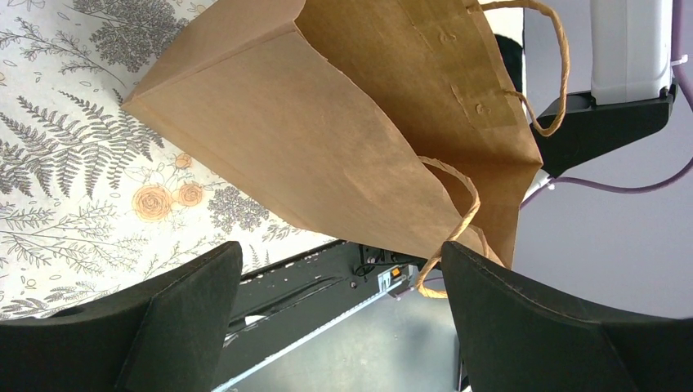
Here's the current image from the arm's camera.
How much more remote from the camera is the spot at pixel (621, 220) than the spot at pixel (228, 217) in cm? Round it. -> 23 cm.
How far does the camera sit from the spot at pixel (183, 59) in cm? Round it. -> 24 cm.
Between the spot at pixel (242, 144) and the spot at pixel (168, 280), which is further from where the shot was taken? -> The spot at pixel (242, 144).
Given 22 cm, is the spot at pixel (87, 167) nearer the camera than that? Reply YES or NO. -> NO.
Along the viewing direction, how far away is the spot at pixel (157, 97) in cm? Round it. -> 28 cm.
